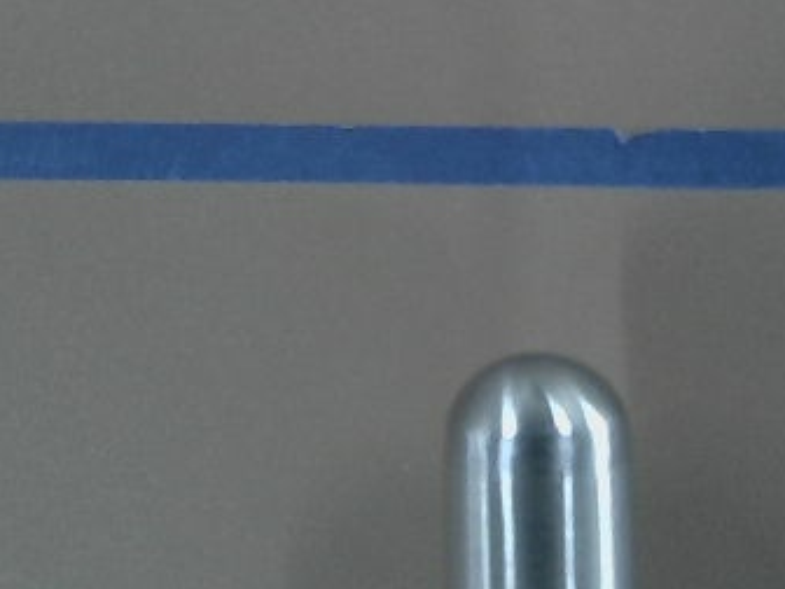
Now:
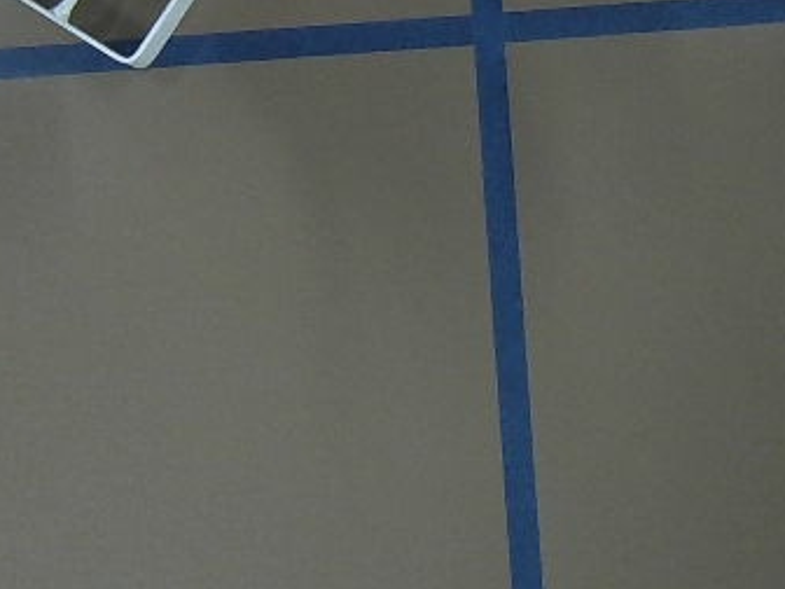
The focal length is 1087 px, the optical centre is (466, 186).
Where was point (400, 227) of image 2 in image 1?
out of view
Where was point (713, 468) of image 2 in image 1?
out of view
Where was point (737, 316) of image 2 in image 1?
out of view
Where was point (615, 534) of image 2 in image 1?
out of view
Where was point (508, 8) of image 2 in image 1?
out of view
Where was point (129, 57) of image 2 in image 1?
out of view
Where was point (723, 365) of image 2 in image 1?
out of view
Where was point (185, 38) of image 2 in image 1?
out of view
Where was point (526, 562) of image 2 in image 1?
out of view
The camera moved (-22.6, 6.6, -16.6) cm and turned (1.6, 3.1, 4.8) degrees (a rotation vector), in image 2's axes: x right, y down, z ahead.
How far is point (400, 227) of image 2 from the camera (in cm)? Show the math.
In image 1: out of view, so can't triangulate
Depth by eye ≈ 34.9 cm
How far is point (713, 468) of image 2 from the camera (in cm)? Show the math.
In image 1: out of view, so can't triangulate
Depth by eye ≈ 34.7 cm
